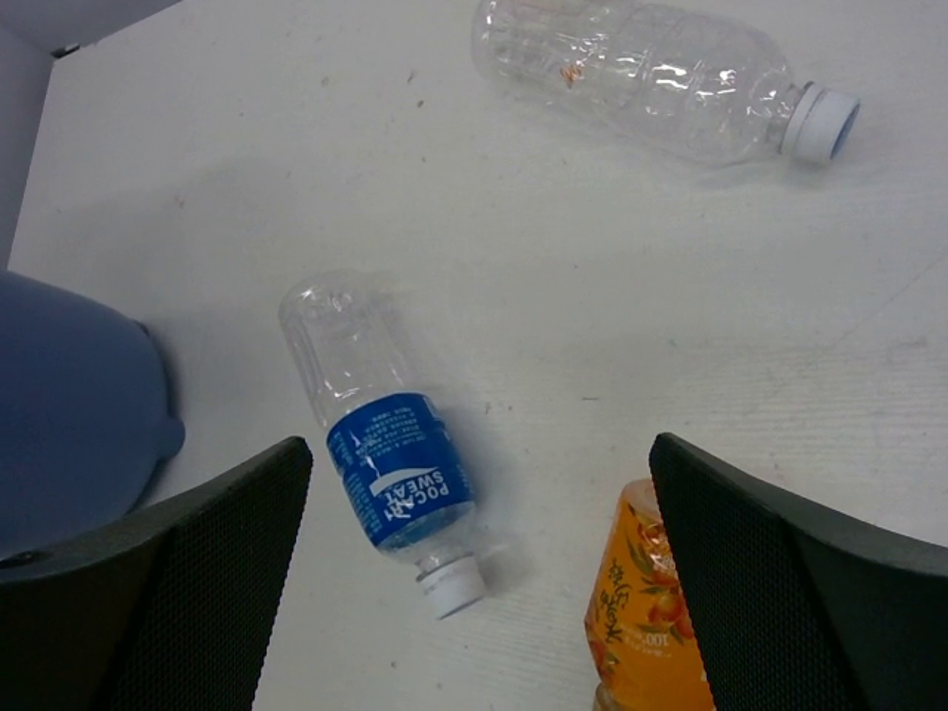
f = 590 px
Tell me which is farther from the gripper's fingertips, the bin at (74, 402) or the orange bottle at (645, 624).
The bin
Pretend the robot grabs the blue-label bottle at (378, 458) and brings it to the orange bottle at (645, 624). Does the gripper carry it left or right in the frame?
Right
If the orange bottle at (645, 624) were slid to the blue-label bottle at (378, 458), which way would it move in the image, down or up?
Up
